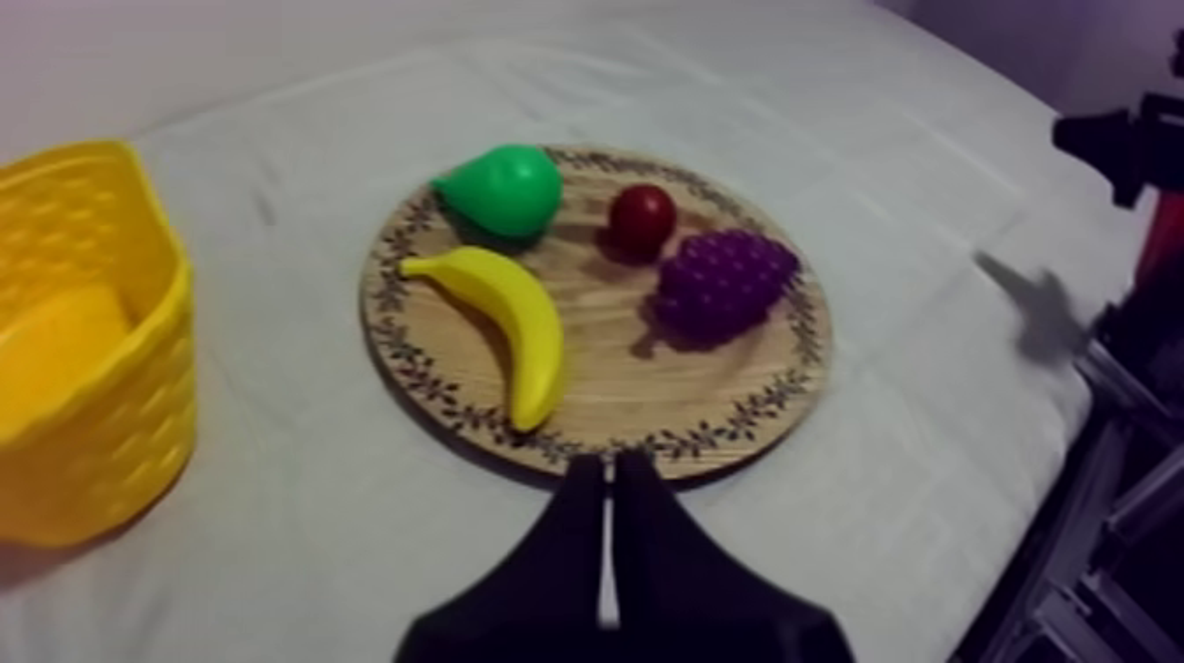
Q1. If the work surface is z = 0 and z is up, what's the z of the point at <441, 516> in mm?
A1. 0 mm

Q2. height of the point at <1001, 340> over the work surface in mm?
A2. 0 mm

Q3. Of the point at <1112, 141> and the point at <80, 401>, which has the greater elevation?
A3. The point at <1112, 141>

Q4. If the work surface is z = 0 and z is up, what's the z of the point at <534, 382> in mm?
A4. 36 mm

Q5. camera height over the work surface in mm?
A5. 321 mm

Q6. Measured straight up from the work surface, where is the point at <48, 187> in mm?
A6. 90 mm

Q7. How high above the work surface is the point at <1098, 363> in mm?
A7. 20 mm

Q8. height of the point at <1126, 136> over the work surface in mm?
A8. 193 mm

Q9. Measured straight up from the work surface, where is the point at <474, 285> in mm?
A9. 25 mm

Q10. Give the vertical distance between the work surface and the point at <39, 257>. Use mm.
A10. 44 mm

